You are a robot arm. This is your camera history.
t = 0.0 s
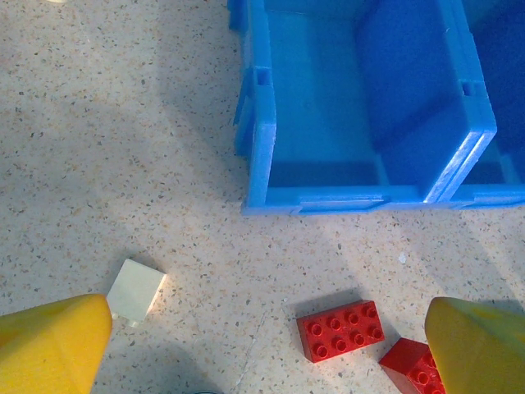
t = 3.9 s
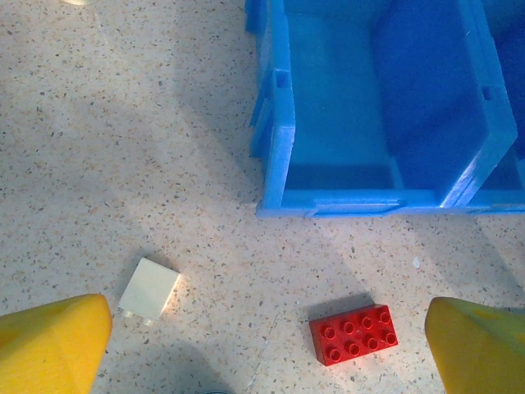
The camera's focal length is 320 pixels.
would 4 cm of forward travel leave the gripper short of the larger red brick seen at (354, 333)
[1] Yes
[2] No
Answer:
[1]
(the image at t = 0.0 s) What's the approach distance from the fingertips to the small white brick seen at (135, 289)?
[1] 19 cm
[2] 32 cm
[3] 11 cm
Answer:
[3]
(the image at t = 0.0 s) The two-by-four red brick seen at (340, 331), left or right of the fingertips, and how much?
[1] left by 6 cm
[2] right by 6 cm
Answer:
[2]
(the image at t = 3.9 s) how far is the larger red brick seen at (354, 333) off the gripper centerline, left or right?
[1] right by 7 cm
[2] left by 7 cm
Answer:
[1]
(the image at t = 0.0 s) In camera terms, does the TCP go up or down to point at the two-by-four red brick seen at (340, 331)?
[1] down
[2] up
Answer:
[1]
